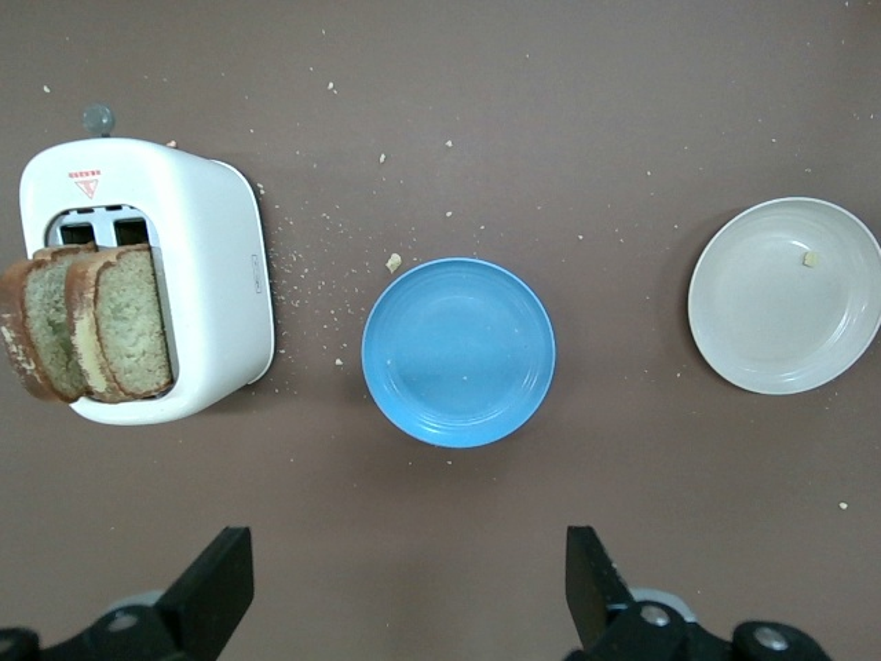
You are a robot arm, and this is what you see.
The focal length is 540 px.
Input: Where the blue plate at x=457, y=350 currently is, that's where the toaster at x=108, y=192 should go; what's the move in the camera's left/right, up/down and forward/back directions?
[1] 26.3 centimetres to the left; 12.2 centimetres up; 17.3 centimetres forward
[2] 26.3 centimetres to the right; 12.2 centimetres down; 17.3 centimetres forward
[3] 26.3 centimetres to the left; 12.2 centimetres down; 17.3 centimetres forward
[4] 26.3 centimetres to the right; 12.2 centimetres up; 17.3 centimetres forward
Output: 2
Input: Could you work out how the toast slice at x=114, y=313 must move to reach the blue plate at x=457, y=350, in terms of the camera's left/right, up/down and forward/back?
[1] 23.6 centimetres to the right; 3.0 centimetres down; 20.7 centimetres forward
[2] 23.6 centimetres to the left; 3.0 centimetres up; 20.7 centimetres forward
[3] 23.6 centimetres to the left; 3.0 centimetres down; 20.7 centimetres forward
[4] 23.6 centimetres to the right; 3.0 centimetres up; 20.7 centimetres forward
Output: 1
